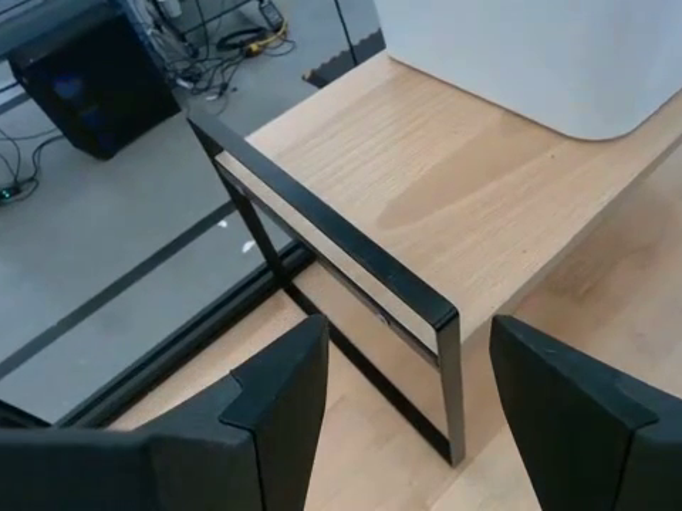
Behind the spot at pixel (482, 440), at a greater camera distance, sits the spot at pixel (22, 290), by 154 centimetres.
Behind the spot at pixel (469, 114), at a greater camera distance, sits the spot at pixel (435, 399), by 5 centimetres.
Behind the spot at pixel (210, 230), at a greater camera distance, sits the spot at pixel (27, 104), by 89 centimetres.
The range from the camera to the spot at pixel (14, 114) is 271 centimetres.
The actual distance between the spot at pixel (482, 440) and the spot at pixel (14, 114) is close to 324 centimetres.
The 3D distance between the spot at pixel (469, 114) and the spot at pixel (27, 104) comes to 311 centimetres.
